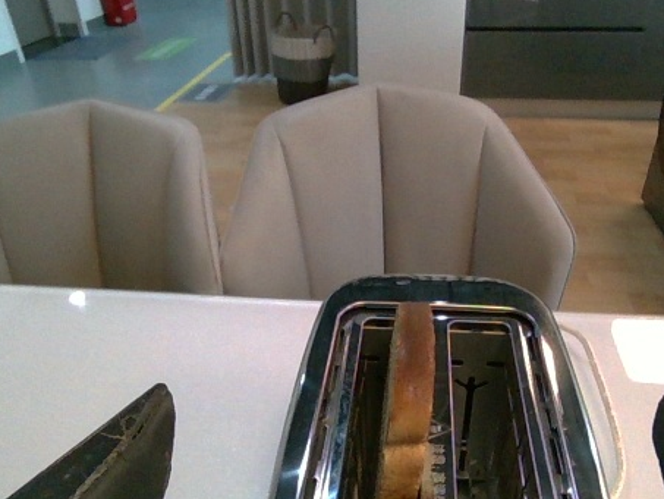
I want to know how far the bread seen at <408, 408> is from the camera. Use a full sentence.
The distance between the camera and the bread seen at <408, 408> comes out to 10.2 inches.

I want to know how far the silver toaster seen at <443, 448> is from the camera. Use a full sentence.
The distance between the camera and the silver toaster seen at <443, 448> comes out to 10.8 inches.

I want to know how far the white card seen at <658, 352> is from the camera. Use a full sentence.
The distance between the camera and the white card seen at <658, 352> comes out to 23.9 inches.

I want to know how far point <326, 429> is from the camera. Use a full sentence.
The distance between the camera and point <326, 429> comes out to 11.7 inches.

